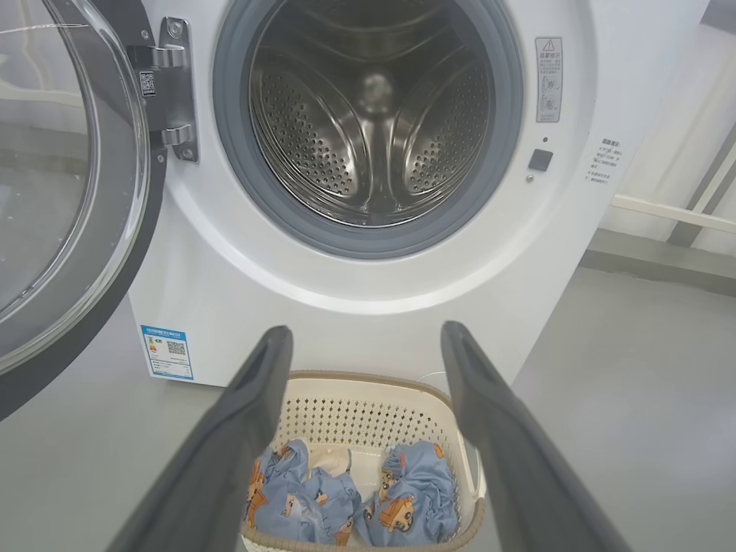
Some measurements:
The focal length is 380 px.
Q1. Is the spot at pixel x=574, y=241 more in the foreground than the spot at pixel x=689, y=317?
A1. Yes.

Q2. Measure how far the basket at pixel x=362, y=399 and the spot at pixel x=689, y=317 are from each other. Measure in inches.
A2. 42.0

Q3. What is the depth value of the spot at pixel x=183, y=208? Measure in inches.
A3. 17.1

